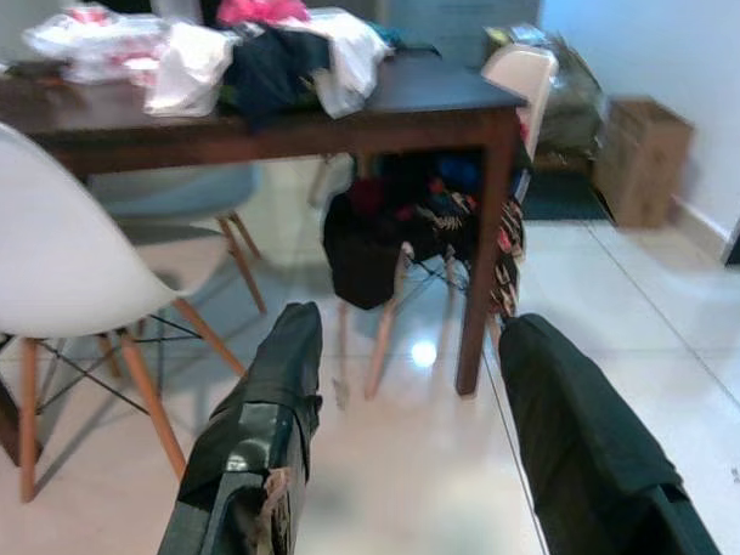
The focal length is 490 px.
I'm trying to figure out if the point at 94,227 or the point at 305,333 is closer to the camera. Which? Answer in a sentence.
Of the two, the point at 94,227 and the point at 305,333, the one nearest the camera is the point at 305,333.
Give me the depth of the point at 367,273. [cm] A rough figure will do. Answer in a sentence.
The z-distance from the camera to the point at 367,273 is 98 centimetres.
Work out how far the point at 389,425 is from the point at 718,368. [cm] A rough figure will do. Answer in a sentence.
The point at 718,368 lies at a distance from the point at 389,425 of about 82 centimetres.
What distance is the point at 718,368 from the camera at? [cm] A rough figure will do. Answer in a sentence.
Relative to the camera, the point at 718,368 sits at a depth of 121 centimetres.
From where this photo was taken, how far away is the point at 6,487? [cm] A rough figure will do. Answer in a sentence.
In this image, the depth of the point at 6,487 is roughly 95 centimetres.
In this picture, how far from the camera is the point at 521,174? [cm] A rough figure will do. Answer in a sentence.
Seen from the camera, the point at 521,174 lies at a depth of 92 centimetres.
